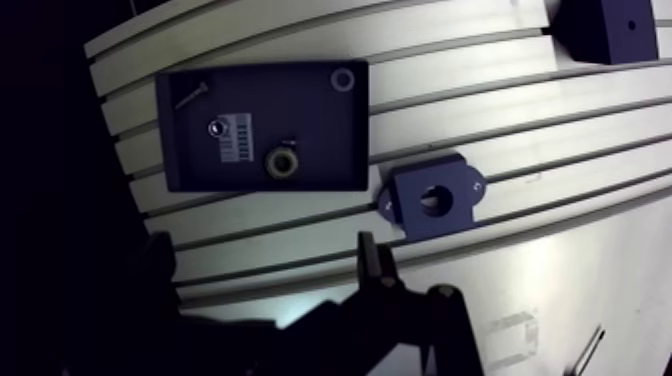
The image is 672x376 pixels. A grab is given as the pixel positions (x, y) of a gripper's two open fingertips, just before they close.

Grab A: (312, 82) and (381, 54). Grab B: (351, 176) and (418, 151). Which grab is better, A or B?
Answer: A

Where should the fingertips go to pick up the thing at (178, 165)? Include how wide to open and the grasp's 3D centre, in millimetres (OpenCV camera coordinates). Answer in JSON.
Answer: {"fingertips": [[264, 173], [266, 196]], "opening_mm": 25, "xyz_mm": [-69, -14, 393]}

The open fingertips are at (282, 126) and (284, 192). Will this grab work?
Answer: No

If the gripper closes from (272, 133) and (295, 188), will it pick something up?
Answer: No

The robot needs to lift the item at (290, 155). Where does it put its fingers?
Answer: [[255, 157], [311, 164]]

